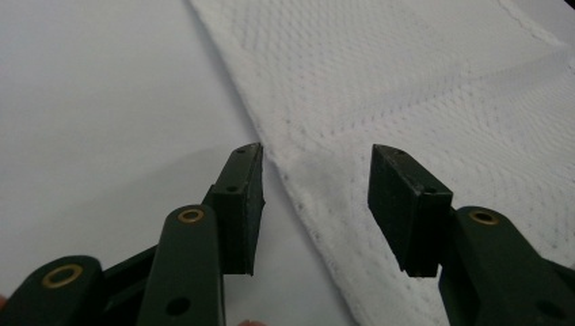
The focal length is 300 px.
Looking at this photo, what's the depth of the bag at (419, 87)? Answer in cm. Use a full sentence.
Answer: The distance between the lens and the bag at (419, 87) is 17.7 centimeters.
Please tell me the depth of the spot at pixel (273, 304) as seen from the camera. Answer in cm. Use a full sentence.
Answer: The camera depth at the spot at pixel (273, 304) is 9.1 centimeters.
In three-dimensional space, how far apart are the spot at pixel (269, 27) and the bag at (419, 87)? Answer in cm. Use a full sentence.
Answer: The distance separating the spot at pixel (269, 27) and the bag at (419, 87) is roughly 9.6 centimeters.
